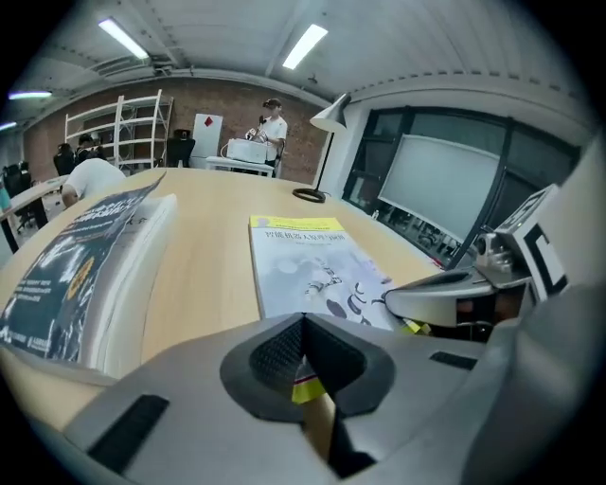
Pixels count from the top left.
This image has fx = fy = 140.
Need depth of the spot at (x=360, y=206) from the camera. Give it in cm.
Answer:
286.2 centimetres
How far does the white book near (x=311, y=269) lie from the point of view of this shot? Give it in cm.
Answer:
17.8 centimetres
